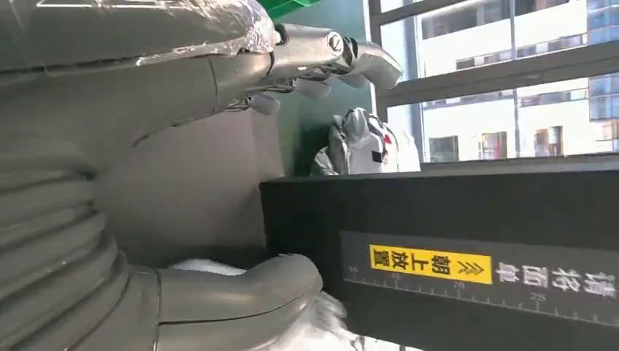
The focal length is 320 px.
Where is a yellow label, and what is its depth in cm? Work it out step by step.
Location: (465, 267)
Opposite edges: (370, 255), (491, 270)
Span in the image = √((491 - 370)² + (270 - 255)²) = 122 px
True span ≈ 9.4 cm
Depth = focal length × true span / span in the image = 320 × 9.4 / 122 = 24.7 cm
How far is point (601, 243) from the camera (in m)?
0.192
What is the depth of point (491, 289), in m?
0.230
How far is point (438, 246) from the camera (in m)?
0.248
